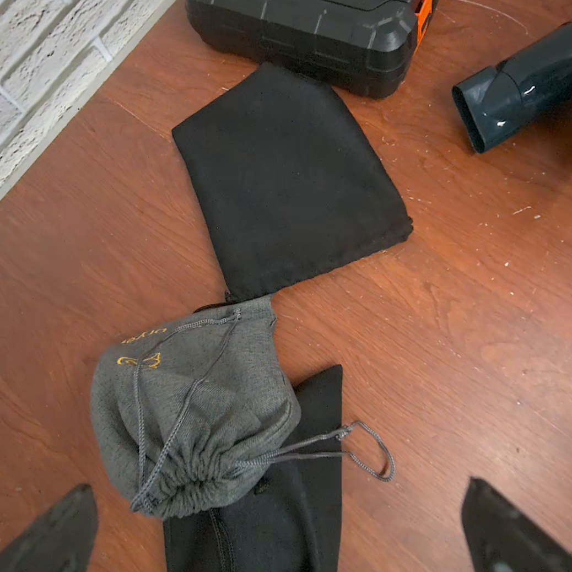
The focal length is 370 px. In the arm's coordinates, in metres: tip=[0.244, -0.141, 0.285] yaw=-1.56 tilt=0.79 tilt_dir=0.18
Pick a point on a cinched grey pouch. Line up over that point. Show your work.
Cinched grey pouch: at (190, 417)
Spot straight below the gripper: (329, 434)
Offset right in the picture ≈ -0.080 m
Offset up in the picture ≈ 0.014 m
Picture right, in the arm's axes = (cos(yaw), sin(yaw)) = (cos(-1.56), sin(-1.56)) = (0.011, -1.000)
Picture up, in the arm's axes = (-sin(yaw), cos(yaw)) = (1.000, 0.011)
Move = offset right * picture right + offset up * picture up = -0.080 * (0.011, -1.000) + 0.014 * (1.000, 0.011) = (0.013, 0.080) m
Goal = tip + move = (0.244, -0.141) + (0.013, 0.080) = (0.257, -0.061) m
Distance to move = sqrt(0.013^2 + 0.080^2) = 0.081 m
Already lined up (within 0.02 m)? 0.081 >= 0.02, so no
